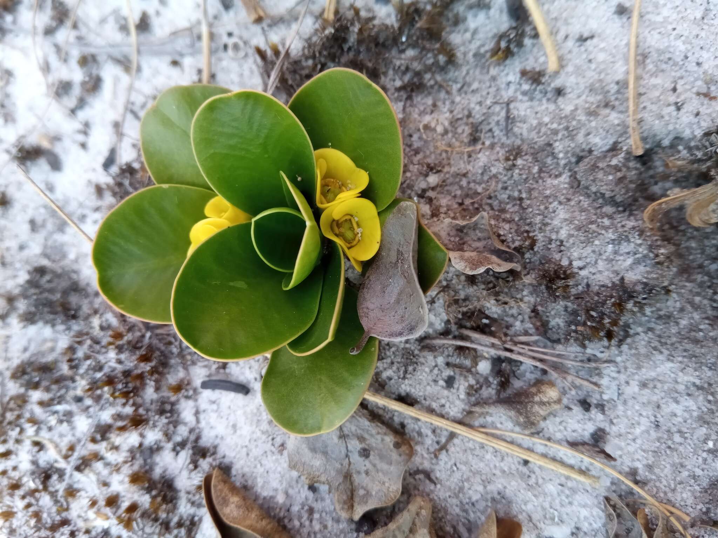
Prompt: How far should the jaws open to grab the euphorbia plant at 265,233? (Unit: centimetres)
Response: ~6.9 centimetres

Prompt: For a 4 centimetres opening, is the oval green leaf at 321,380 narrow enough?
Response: yes

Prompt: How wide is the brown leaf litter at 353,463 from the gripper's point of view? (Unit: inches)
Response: ~1.1 inches

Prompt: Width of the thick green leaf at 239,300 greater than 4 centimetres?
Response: no

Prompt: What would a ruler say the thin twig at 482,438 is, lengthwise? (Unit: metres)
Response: ~0.063 metres

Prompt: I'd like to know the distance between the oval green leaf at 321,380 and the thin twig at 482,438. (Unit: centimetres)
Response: ~4.9 centimetres

